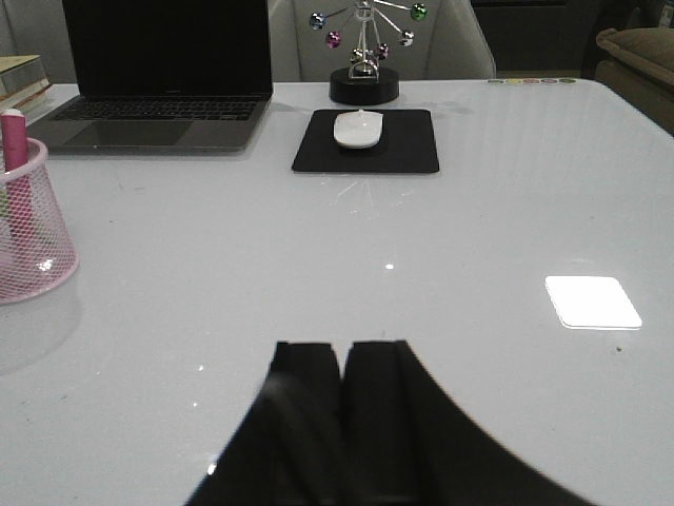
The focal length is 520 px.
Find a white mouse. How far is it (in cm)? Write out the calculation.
Location: (356, 131)
Edge pixels: (334, 129), (381, 129)
Apparent size = 381 - 334 = 47 px
True size: about 5.7 cm
Distance = focal length * true size / apparent size = 520 * 5.7 / 47 = 63.1 cm
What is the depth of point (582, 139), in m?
0.629
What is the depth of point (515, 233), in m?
0.456
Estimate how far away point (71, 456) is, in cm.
28.1
